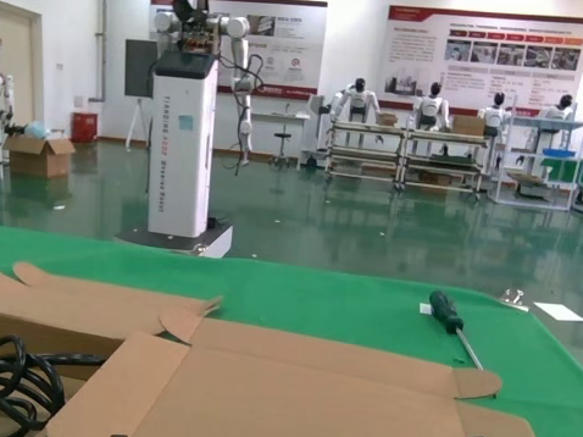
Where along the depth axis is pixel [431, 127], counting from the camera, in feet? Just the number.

19.5

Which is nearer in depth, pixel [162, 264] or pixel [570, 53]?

pixel [162, 264]

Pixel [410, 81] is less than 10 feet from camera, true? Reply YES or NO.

NO.

